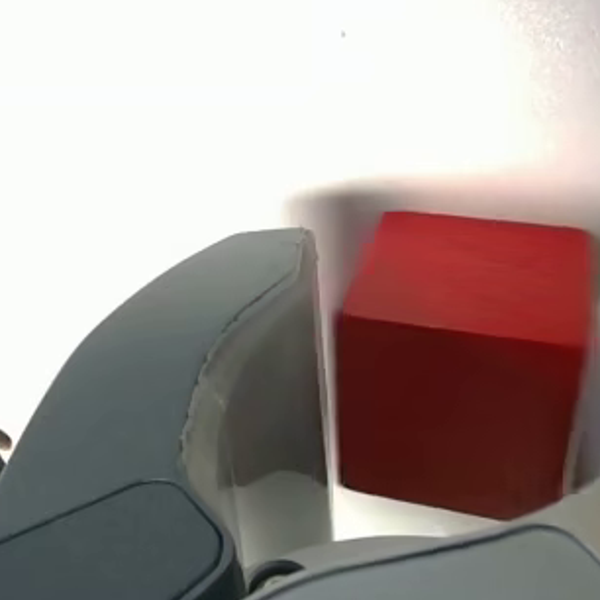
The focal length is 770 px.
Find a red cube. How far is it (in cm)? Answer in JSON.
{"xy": [469, 353], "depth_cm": 11.6}
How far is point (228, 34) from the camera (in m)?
0.146
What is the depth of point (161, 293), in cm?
10.3
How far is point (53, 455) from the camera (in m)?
0.080
